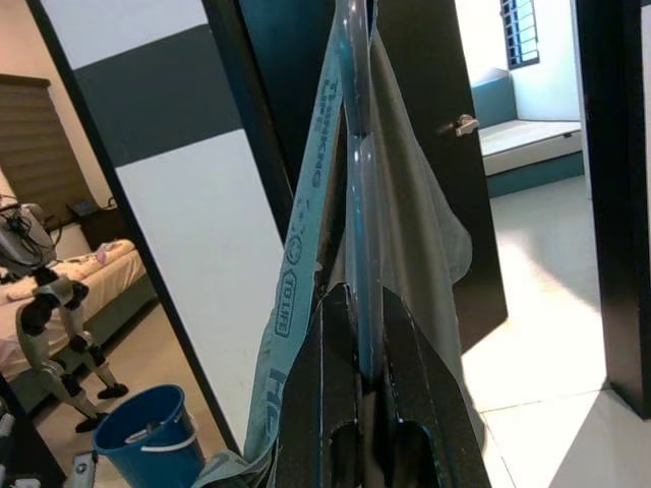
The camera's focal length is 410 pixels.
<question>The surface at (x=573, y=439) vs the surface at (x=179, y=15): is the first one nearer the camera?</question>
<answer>No</answer>
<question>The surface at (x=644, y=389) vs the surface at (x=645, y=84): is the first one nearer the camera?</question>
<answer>No</answer>
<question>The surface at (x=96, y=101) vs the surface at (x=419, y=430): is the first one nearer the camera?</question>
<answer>No</answer>
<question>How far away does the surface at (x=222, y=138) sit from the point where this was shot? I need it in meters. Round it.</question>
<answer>0.93</answer>
